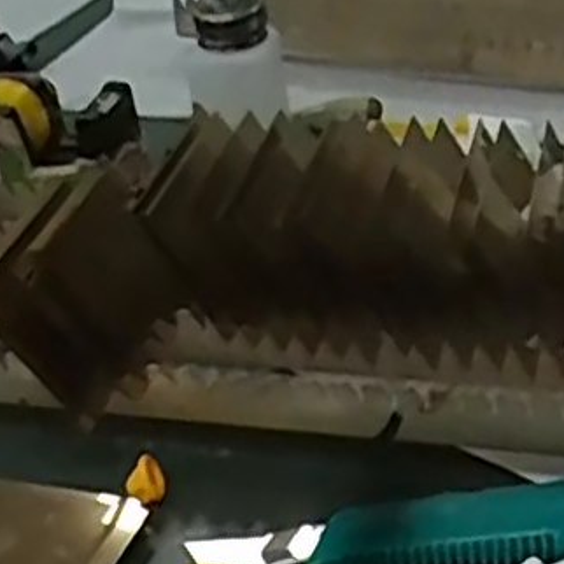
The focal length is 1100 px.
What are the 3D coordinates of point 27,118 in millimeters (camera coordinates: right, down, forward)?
(-147, -94, 648)

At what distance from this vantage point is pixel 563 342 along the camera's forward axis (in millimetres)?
458

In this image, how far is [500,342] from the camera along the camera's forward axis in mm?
447

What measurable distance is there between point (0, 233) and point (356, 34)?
31.8 centimetres

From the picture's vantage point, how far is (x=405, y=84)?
756mm

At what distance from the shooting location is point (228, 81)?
1.974ft

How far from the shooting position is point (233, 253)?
45.8 cm

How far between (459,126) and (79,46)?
37.7 centimetres

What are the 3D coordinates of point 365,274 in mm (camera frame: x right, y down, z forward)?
(34, -3, 458)

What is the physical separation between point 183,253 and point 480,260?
0.411 ft

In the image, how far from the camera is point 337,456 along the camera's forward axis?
482 mm

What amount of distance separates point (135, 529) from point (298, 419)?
0.083 metres

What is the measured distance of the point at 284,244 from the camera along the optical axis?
1.464ft

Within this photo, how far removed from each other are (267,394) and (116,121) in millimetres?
260

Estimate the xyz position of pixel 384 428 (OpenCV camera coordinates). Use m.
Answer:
(0.043, 0.061, 0.456)

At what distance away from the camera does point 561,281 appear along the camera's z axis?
1.509 feet

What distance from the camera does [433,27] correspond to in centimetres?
73.2
